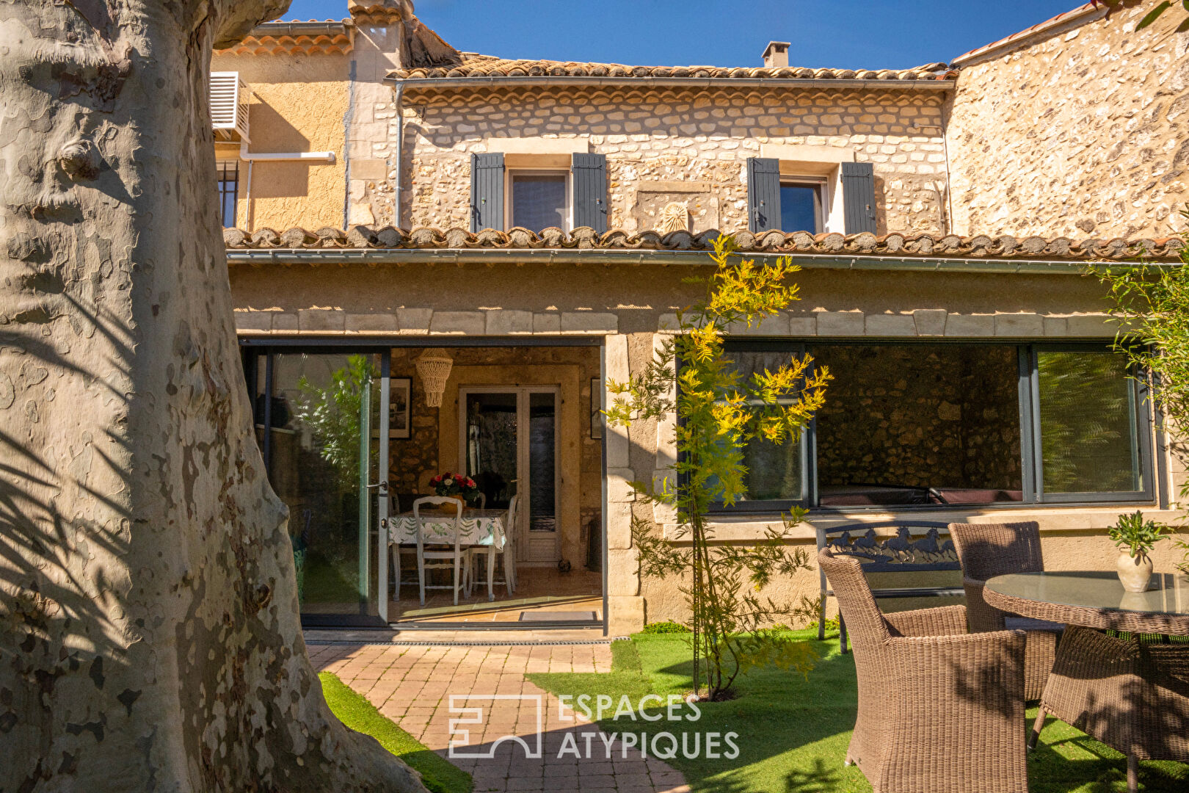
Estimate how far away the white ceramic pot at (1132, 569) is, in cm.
302.7
